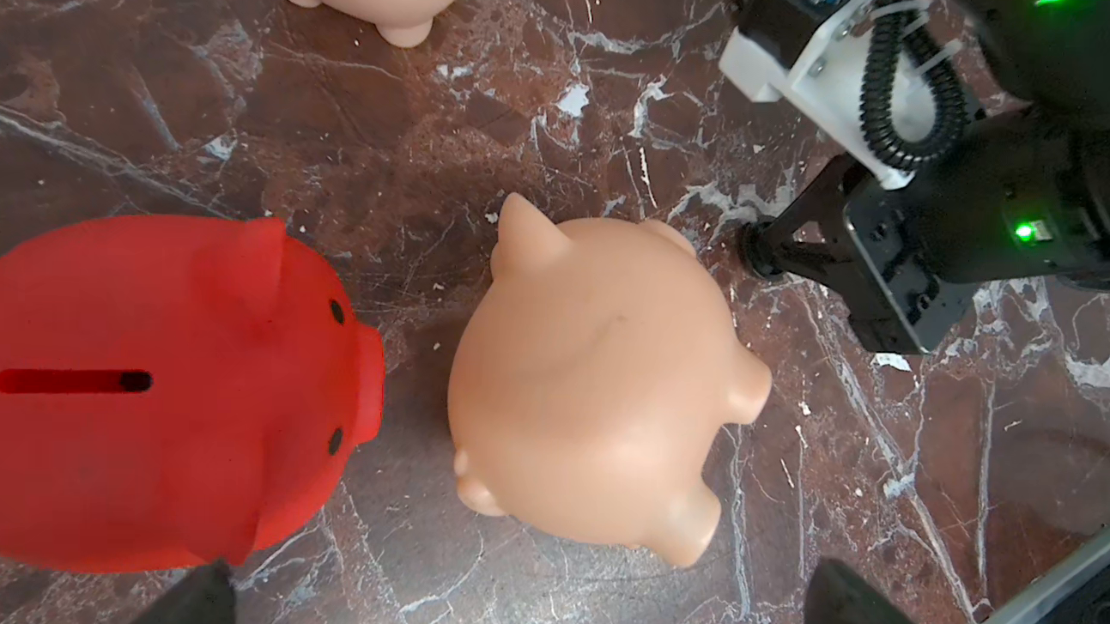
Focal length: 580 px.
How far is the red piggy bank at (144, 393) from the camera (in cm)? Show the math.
Actual span ≈ 10.0 cm
Endpoints: (16, 248), (277, 543)
Span in the image = √((277 - 16)² + (543 - 248)²) = 394 px
Depth = focal length × actual span / span in the image = 580 × 10.0 / 394 = 14.7 cm
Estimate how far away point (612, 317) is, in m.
0.188
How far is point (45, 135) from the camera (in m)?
0.230
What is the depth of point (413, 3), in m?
0.238
